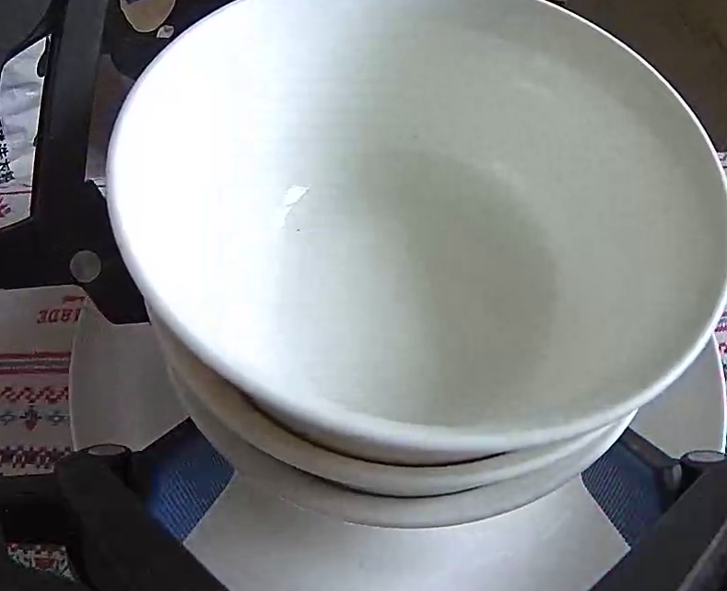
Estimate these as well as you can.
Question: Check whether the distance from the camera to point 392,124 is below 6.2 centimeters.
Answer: no

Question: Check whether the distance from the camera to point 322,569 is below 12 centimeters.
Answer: no

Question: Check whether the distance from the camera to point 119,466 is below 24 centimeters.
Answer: yes

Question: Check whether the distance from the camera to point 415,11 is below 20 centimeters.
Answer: yes

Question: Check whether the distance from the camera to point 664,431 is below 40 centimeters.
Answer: yes

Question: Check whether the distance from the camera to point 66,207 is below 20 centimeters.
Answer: yes

